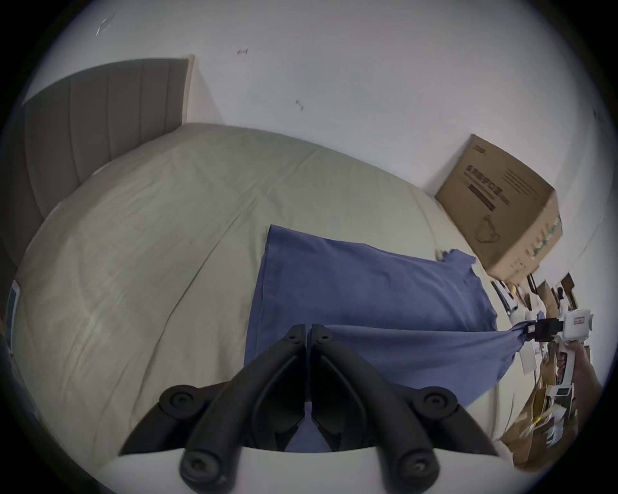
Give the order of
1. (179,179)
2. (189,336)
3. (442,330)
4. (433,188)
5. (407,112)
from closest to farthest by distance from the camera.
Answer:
1. (189,336)
2. (442,330)
3. (179,179)
4. (407,112)
5. (433,188)

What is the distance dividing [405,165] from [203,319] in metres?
1.075

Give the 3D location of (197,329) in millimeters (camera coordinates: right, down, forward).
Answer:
(-123, 90, 164)

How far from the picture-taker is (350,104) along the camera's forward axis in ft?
2.150

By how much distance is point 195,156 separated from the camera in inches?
16.26

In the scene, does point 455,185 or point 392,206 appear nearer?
point 392,206

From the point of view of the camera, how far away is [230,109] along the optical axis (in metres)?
0.666

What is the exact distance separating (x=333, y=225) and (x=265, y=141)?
0.500 meters

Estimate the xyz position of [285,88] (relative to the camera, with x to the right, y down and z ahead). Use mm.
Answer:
(-106, -716, 611)

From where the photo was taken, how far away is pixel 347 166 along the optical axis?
67.4 cm

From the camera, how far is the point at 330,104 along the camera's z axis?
665mm

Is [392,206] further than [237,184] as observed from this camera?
Yes

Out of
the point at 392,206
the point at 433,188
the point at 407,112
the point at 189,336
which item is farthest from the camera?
the point at 433,188

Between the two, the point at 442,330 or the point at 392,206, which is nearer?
the point at 442,330

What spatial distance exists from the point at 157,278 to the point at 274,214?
0.737ft

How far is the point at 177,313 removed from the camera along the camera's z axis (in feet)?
0.544

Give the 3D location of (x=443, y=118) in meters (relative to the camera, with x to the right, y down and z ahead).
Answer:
(0.696, -0.674, 0.619)

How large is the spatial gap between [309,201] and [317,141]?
1.898 feet

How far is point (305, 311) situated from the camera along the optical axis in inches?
8.55

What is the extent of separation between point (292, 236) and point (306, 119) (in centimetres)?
72.4

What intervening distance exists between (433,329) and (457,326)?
0.086 m

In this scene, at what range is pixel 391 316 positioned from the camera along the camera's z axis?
0.802ft

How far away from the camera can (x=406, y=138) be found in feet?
2.434
